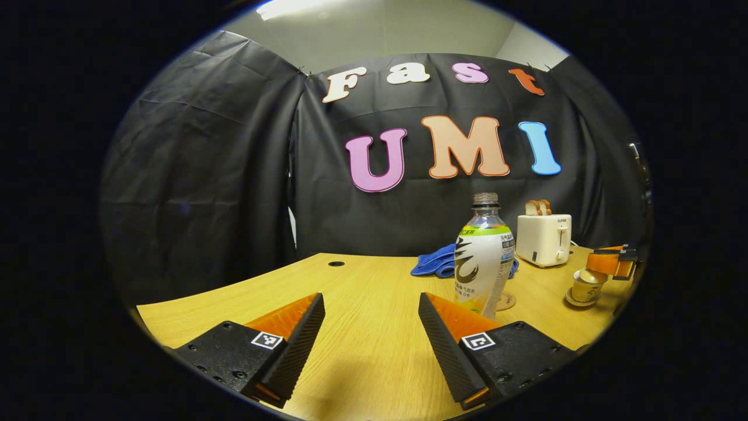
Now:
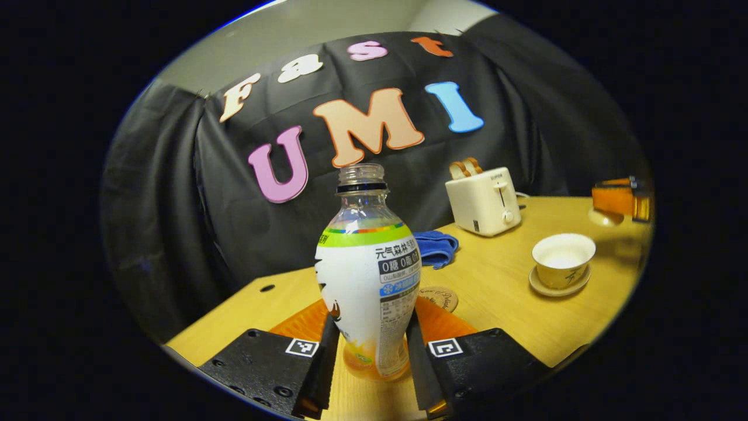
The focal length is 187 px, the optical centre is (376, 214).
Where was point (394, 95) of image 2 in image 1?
[492, 125]
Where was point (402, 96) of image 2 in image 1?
[499, 128]
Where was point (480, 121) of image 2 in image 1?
[558, 168]
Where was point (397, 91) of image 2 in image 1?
[495, 122]
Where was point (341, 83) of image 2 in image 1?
[447, 100]
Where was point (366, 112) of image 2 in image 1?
[466, 134]
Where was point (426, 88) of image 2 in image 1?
[520, 124]
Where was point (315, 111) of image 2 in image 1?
[423, 121]
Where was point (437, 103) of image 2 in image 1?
[526, 141]
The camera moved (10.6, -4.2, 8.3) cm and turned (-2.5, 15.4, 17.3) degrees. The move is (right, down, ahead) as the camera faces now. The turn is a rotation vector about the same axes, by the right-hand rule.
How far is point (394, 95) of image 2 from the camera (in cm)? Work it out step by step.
Same point in image 1: (492, 125)
Lens distortion: too large to triangulate
Depth ≈ 62.2 cm
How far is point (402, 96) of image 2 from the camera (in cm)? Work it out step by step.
Same point in image 1: (499, 128)
Lens distortion: too large to triangulate
Depth ≈ 62.7 cm
